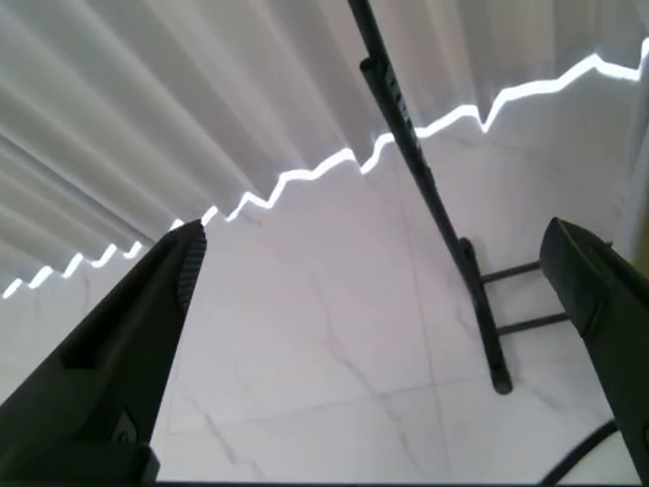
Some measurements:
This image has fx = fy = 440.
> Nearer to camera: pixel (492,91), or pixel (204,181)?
Pixel (492,91)
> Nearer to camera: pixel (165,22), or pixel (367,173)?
Pixel (165,22)
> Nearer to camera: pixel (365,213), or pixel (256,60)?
Pixel (256,60)
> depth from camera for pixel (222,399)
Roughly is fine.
1.3 m
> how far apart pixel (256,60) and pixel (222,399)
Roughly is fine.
1.0 m
